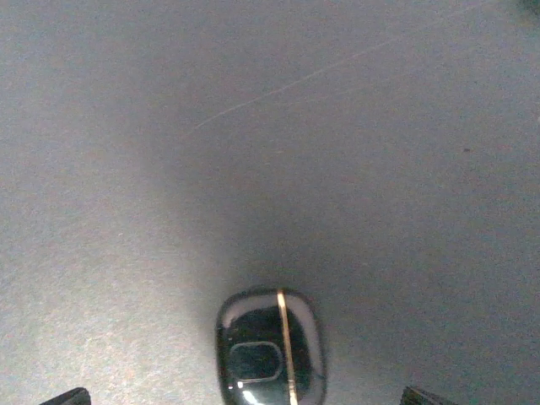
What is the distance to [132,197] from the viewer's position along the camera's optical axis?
0.178 metres

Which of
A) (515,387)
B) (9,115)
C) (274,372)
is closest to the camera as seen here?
(274,372)

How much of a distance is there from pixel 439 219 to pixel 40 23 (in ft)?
0.786

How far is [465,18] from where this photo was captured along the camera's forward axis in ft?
0.653

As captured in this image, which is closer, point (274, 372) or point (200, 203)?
point (274, 372)

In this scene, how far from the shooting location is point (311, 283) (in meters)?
0.170

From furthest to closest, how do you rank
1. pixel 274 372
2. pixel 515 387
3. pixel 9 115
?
pixel 9 115
pixel 515 387
pixel 274 372

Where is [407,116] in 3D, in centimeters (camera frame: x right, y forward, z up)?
(6.7, 18.7, 4.3)

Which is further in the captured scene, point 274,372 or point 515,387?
point 515,387

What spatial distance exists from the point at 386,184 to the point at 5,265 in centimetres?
19.2

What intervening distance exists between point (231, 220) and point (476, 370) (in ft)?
0.409

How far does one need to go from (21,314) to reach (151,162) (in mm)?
97

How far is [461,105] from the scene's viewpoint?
0.189m

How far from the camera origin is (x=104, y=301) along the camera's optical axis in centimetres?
16.7

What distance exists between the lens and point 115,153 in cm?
18.2

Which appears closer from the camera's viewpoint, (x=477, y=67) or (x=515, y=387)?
(x=515, y=387)

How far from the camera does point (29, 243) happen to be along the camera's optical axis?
172mm

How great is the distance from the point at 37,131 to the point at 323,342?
7.11 inches

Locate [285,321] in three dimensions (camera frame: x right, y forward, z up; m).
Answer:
(0.006, 0.147, -0.047)

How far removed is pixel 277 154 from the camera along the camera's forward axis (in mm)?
183

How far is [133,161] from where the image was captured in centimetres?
18.2

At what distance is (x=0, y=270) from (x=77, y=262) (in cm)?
4.0

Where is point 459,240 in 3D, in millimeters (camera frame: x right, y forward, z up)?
(86, 175, -18)
